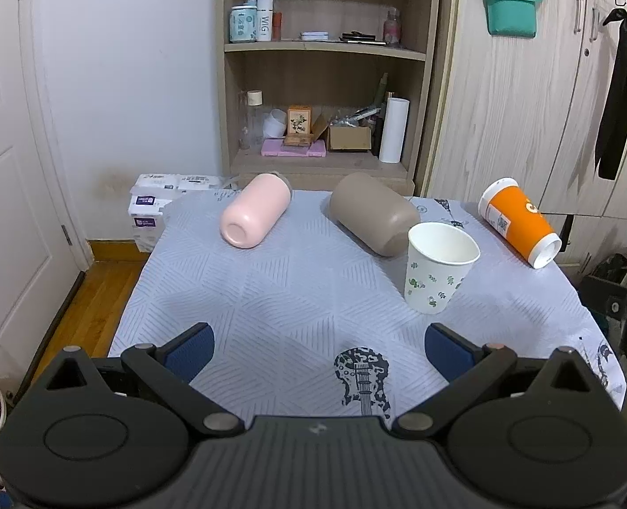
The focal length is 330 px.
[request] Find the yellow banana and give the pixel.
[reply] I can't see the yellow banana here.
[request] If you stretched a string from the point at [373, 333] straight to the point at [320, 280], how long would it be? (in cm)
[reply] 9.0 cm
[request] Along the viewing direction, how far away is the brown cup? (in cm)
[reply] 38.5 cm
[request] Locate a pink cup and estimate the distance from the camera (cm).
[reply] [255, 215], 38.7 cm
